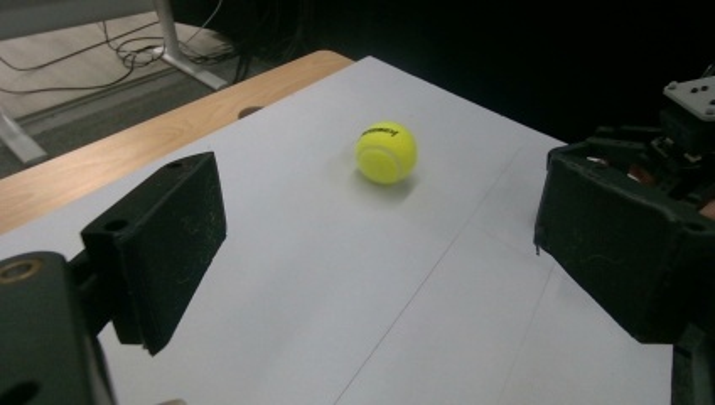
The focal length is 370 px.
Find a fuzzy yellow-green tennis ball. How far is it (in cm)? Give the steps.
Position in the image: (385, 147)
Edges: (364, 174), (408, 130)
Size in pixels = sqrt((408 - 364)^2 + (174 - 130)^2) = 62 px
Actual size: about 6.5 cm
Depth = focal length * actual size / size in pixels = 370 * 6.5 / 62 = 38.8 cm
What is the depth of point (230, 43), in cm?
212.0
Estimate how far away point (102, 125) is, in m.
1.474
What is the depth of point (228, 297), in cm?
29.0
